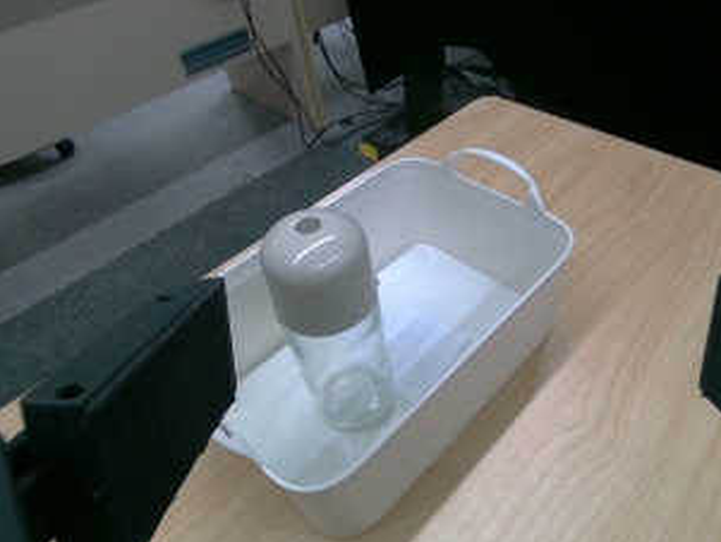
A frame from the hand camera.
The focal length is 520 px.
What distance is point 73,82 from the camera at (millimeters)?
1323 mm
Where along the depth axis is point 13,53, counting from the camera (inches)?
48.0 in
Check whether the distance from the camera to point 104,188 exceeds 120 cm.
yes
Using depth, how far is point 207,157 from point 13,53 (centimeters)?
67.7 cm
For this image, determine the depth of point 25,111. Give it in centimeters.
129.6 cm
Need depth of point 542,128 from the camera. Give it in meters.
0.615 m
